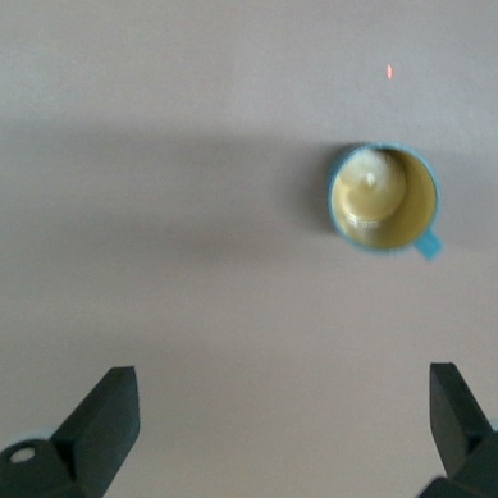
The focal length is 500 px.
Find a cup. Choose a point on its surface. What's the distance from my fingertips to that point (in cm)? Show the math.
Where the fingertips would meet: pixel (284, 373), depth ≈ 16.4 cm
Cup: pixel (383, 190), depth ≈ 44.6 cm
Forward = object depth - fingertip depth = 44.6 - 16.4 = 28.2 cm
Right of the fingertips ≈ 7.0 cm
Down from the fingertips ≈ -6.2 cm
Straight-line distance = √(forward² + right² + down²) = √(28.2² + 7.0² + (-6.2)²) = 29.7 cm
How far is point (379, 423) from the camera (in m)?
0.478
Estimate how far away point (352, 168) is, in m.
0.444
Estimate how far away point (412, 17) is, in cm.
43.1
